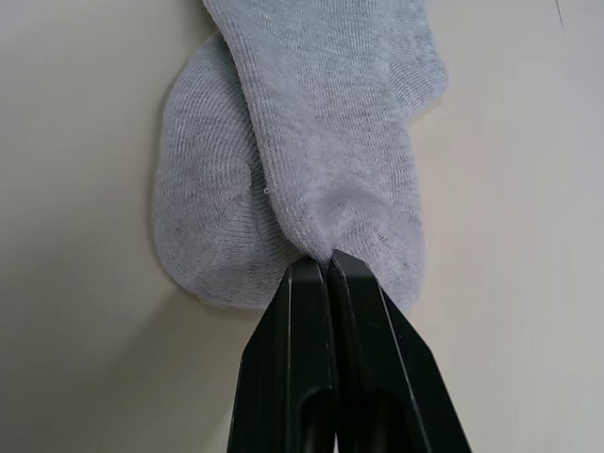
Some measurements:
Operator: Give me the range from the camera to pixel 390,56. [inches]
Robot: It's about 5.9 inches away.
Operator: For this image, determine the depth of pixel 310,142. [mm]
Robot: Close to 111 millimetres.
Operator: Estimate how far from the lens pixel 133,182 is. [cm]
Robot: 10.1 centimetres or so.
